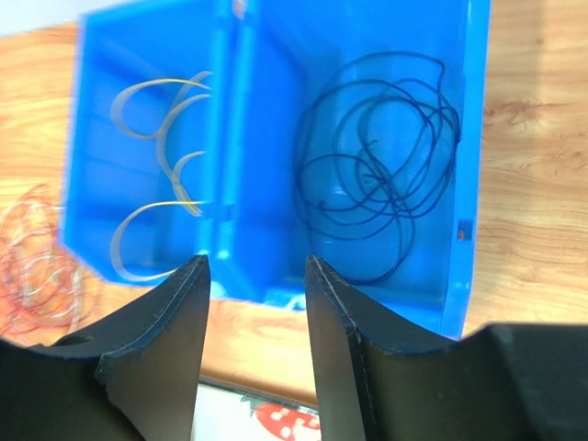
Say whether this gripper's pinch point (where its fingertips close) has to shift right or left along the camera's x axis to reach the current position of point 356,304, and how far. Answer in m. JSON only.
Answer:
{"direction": "right", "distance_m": 0.029}

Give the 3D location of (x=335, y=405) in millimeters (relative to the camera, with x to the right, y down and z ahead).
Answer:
(9, 41, 89)

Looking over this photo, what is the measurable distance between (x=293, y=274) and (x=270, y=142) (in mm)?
121

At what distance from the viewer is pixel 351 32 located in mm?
324

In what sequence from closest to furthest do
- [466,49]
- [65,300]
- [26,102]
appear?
[466,49], [65,300], [26,102]

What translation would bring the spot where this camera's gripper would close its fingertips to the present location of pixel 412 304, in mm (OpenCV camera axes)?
(97, 42, 136)

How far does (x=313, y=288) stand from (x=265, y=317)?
0.259m

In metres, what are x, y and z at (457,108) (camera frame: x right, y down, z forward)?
(0.128, -0.088, 0.323)

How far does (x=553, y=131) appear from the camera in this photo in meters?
0.303

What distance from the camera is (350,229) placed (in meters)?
0.345

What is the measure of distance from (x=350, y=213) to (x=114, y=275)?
8.84 inches

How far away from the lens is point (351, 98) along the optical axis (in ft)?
1.159

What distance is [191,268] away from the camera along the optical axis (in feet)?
0.403

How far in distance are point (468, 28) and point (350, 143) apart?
143 mm

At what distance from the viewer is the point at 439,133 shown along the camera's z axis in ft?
1.070

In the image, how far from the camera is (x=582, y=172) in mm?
295

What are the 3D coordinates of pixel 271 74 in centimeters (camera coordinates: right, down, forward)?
(-1.8, -11.0, 29.8)

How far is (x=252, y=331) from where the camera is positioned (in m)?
0.371

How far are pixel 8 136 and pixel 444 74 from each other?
56.2 cm

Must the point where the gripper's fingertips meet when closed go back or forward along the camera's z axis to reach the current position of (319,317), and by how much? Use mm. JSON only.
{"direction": "back", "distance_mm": 39}

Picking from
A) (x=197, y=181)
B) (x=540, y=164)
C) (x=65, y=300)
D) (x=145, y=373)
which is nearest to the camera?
(x=145, y=373)

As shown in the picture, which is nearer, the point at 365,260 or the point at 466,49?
the point at 466,49

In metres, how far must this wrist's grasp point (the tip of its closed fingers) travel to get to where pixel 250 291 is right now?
0.152

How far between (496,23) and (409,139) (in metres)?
0.109

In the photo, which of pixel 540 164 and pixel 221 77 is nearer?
pixel 221 77

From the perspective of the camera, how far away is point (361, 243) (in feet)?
1.118

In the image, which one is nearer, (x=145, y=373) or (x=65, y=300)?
(x=145, y=373)
